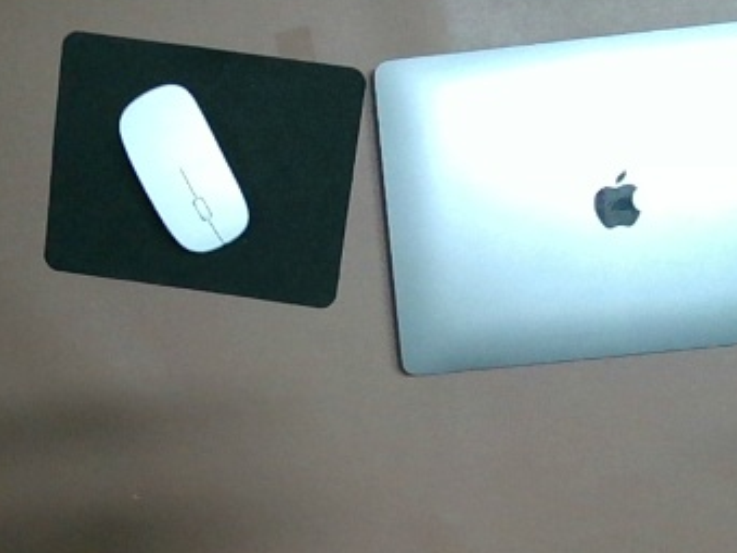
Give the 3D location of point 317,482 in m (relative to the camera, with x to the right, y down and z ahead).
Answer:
(-0.037, 0.148, 0.592)

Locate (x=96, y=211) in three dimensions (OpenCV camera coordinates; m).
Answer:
(-0.188, -0.044, 0.579)

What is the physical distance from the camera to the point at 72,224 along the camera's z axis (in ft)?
1.90

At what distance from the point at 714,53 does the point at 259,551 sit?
1.511ft

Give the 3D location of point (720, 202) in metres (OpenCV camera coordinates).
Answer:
(0.234, -0.048, 0.575)

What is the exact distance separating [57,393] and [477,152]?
33.8 cm

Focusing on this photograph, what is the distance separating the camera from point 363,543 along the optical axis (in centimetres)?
59.5

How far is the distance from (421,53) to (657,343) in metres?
0.25

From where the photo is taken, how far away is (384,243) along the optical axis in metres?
0.58

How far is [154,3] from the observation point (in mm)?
571

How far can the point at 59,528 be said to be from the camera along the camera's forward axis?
59.4 centimetres

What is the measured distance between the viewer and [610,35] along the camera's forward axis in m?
0.57

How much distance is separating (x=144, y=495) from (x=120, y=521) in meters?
0.03

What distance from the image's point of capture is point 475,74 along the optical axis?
56.9 cm

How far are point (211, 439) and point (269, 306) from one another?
0.10m

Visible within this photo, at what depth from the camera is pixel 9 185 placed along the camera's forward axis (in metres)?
0.58

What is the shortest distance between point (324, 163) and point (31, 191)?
0.20m

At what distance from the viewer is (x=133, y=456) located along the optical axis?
0.59 metres
